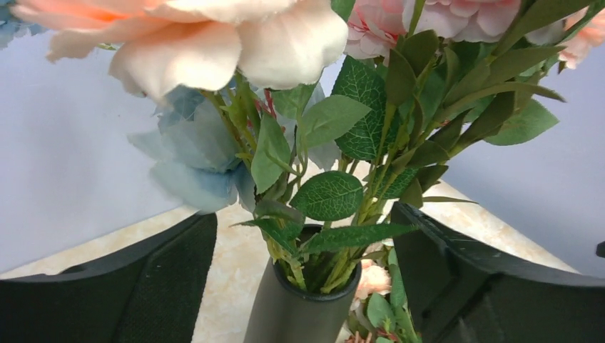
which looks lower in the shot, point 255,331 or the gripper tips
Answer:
point 255,331
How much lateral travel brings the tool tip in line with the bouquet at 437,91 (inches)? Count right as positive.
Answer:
2.2
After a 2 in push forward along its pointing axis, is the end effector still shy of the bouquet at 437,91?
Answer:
no
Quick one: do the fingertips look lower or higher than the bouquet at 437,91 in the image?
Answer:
lower
